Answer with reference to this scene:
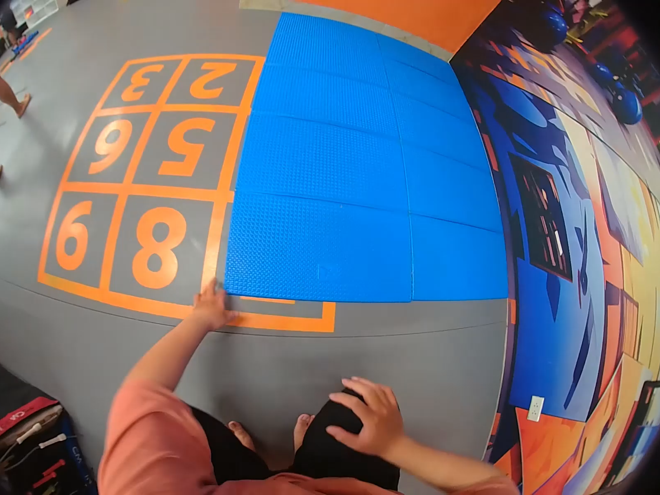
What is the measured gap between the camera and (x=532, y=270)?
0.906 metres

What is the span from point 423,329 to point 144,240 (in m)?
1.033

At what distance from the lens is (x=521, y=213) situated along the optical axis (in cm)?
100.0

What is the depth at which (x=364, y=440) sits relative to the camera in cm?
31.7

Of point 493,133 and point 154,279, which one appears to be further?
point 493,133

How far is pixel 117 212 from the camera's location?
62.7 cm

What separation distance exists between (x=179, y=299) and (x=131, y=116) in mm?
795

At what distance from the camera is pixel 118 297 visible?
53.9cm

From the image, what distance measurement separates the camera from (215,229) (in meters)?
0.719

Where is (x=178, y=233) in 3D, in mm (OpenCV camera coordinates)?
(-465, -46, 685)

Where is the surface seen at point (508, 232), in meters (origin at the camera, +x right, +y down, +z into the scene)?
(0.928, -0.079, 1.072)

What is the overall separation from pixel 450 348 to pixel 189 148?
1.281m

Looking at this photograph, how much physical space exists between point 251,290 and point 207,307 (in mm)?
202

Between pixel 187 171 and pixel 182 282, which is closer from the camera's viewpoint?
pixel 182 282

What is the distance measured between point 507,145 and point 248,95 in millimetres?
1325

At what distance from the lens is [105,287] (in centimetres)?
56.3

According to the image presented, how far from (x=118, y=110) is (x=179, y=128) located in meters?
0.420

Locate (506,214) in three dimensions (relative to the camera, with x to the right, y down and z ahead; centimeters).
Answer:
(94.0, -17.5, 109.7)

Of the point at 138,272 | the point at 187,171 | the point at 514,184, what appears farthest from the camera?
the point at 514,184

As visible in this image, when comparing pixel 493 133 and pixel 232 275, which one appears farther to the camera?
pixel 493 133

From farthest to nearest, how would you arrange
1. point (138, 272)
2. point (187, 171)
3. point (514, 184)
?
point (514, 184) → point (187, 171) → point (138, 272)

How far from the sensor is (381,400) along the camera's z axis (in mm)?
362

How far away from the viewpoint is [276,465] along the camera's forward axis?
62.8cm
